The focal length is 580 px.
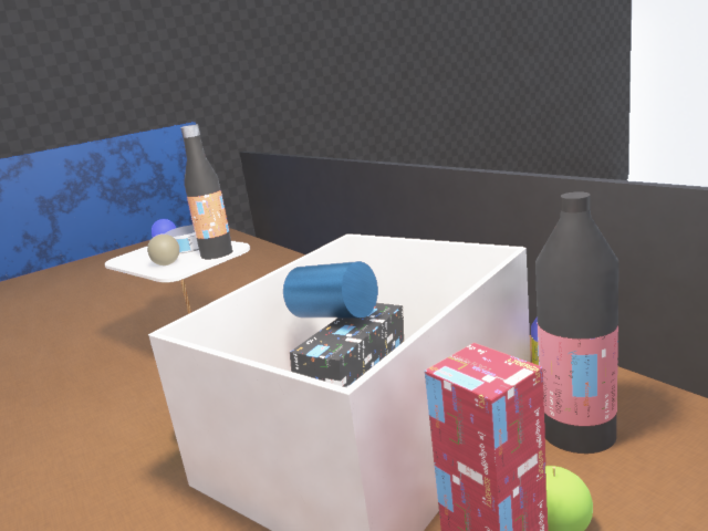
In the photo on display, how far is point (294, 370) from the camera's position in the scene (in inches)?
27.72

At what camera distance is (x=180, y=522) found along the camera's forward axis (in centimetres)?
69.0

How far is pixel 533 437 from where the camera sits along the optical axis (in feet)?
1.717

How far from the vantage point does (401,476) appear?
59.0 centimetres

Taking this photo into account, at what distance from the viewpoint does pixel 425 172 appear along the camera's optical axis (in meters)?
1.383

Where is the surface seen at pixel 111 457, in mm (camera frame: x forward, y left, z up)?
(831, 356, -281)

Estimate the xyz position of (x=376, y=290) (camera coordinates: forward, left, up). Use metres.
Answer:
(0.785, -0.029, -0.033)

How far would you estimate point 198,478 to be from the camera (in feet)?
2.394

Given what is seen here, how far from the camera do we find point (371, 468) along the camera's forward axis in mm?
544

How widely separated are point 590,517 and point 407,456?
186 mm

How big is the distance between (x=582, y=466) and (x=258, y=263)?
1.085 meters

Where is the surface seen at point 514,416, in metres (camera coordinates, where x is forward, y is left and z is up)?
(0.499, -0.134, -0.126)

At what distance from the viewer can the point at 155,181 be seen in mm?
2032

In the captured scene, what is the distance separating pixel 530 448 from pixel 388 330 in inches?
12.19

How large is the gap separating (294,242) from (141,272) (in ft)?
3.498

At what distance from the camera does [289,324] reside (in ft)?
2.856

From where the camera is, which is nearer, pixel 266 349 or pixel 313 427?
pixel 313 427

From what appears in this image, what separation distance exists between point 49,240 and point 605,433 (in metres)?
1.761

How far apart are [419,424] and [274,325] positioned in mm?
308

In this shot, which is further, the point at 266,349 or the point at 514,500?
the point at 266,349
